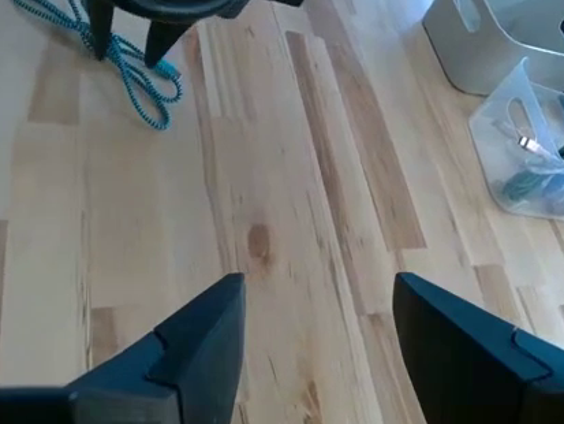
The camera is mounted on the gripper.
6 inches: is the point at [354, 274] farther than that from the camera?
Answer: Yes
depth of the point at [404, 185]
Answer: It's about 15.8 inches away.
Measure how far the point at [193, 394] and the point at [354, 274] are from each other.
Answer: That's roughly 11.0 inches.
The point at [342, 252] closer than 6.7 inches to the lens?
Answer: No
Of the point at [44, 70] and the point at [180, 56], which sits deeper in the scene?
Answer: The point at [180, 56], it's more distant.
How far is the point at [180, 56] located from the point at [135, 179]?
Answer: Close to 4.9 inches.
